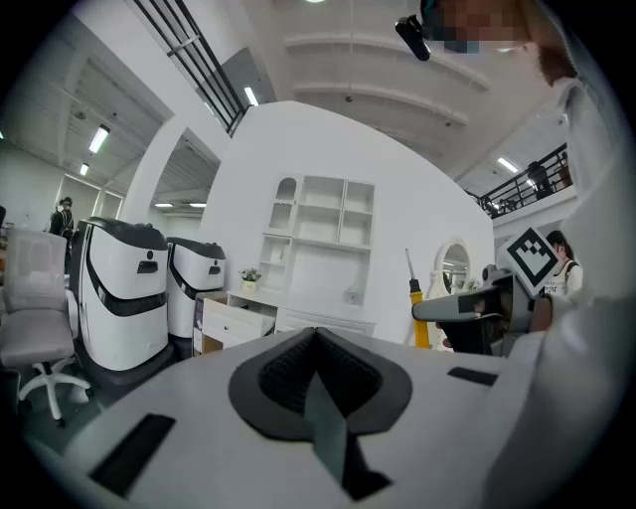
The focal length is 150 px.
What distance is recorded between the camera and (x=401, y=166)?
5.126 ft

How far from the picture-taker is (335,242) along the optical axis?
126.9 cm

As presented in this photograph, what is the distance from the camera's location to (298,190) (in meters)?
1.34

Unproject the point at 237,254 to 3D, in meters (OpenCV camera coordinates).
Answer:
(-0.894, -0.012, 1.594)

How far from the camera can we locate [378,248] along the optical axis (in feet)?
4.79

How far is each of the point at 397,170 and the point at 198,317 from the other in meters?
2.48

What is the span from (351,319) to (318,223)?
3.360 ft

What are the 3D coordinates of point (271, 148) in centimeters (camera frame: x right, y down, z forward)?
(-59.5, -145.7, 175.2)

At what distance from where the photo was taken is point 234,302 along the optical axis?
1.00 meters

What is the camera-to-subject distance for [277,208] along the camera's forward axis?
1343 millimetres

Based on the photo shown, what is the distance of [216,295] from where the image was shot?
3.281 feet

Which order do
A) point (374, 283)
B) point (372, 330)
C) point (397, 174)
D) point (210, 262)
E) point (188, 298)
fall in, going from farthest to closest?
point (397, 174) > point (374, 283) > point (210, 262) > point (188, 298) > point (372, 330)

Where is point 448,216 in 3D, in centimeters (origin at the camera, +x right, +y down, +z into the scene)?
(162.1, -47.4, 143.9)

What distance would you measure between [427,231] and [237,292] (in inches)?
76.59

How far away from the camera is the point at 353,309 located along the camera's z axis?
1117mm

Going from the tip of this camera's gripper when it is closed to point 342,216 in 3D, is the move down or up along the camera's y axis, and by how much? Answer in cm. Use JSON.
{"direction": "up", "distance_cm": 39.6}

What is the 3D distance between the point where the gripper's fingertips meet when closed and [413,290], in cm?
15.4

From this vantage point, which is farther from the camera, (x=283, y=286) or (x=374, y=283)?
(x=374, y=283)

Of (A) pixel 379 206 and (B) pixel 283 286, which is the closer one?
(B) pixel 283 286

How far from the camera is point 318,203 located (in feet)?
5.20

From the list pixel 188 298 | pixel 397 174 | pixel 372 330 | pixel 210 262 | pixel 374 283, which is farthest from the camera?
pixel 397 174

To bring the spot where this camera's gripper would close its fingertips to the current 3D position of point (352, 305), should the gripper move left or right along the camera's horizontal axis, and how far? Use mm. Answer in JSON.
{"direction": "right", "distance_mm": 315}

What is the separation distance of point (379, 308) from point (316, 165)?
1752 millimetres

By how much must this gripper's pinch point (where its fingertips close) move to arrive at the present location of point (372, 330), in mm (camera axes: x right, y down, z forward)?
(342, 413, 725)

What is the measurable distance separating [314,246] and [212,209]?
147.8 centimetres

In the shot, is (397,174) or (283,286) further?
(397,174)

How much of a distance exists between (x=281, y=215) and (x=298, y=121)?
1.69 meters
